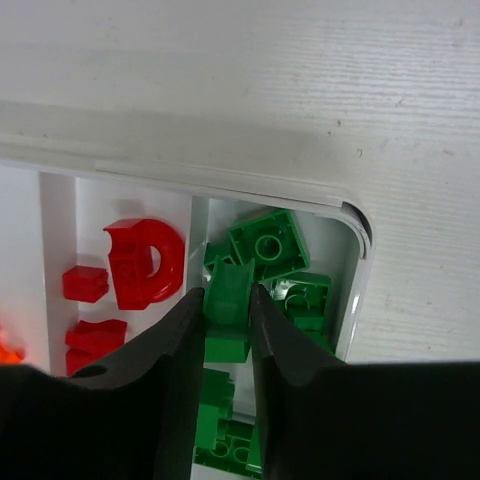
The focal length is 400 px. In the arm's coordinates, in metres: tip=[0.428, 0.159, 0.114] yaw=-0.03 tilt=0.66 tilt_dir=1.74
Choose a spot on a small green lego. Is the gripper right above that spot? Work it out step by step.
Small green lego: pixel (230, 455)
Going straight down, the gripper lands at: (228, 293)
Offset right in the picture ≈ -0.016 m
Offset up in the picture ≈ -0.137 m
Picture right, in the arm's axes = (cos(yaw), sin(yaw)) = (cos(-0.03), sin(-0.03)) = (1.000, -0.030)
Picture up, in the arm's axes = (-sin(yaw), cos(yaw)) = (0.030, 1.000)
Move = offset right × picture right + offset up × picture up = -0.016 × (1.000, -0.030) + (-0.137) × (0.030, 1.000) = (-0.020, -0.137) m
Goal = tip + move = (0.428, 0.159) + (-0.020, -0.137) = (0.408, 0.022) m
Length of the move = √((-0.020)² + (-0.137)²) = 0.138 m
Lined up (within 0.02 m)? 0.138 ≥ 0.02, so no
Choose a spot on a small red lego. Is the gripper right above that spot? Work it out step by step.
Small red lego: pixel (85, 284)
Going straight down, the gripper lands at: (228, 293)
Offset right in the picture ≈ -0.096 m
Offset up in the picture ≈ -0.021 m, ignoring height (the point only appears above the landing spot because of the viewpoint)
Picture right, in the arm's axes = (cos(yaw), sin(yaw)) = (cos(-0.03), sin(-0.03)) = (1.000, -0.030)
Picture up, in the arm's axes = (-sin(yaw), cos(yaw)) = (0.030, 1.000)
Move = offset right × picture right + offset up × picture up = -0.096 × (1.000, -0.030) + (-0.021) × (0.030, 1.000) = (-0.097, -0.018) m
Goal = tip + move = (0.428, 0.159) + (-0.097, -0.018) = (0.331, 0.141) m
Length of the move = √((-0.097)² + (-0.018)²) = 0.099 m
Lined up (within 0.02 m)? 0.099 ≥ 0.02, so no
